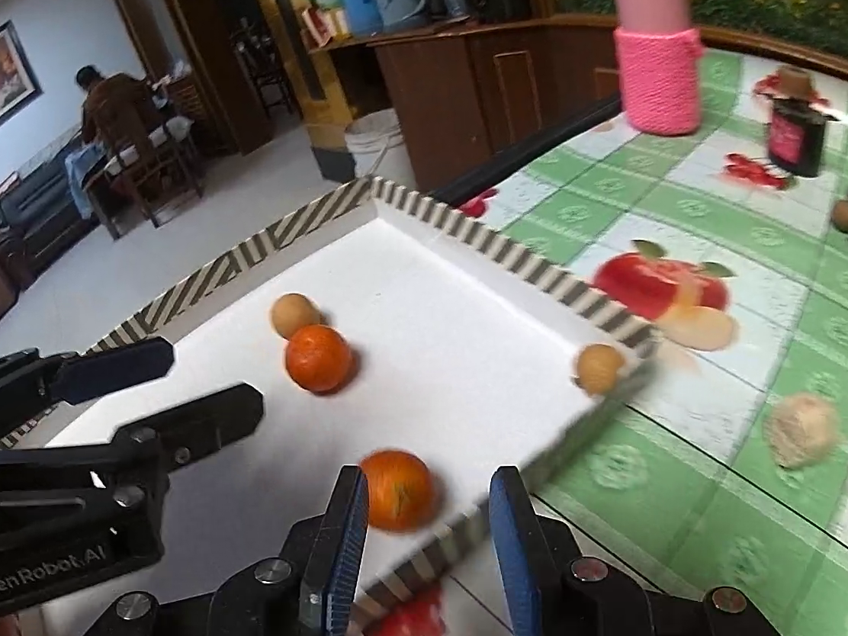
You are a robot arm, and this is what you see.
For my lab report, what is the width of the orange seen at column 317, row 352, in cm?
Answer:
3.5
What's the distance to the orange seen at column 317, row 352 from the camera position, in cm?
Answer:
21.7
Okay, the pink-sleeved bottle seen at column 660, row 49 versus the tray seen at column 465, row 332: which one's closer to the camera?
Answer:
tray
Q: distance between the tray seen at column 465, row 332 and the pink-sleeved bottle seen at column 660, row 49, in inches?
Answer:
12.4
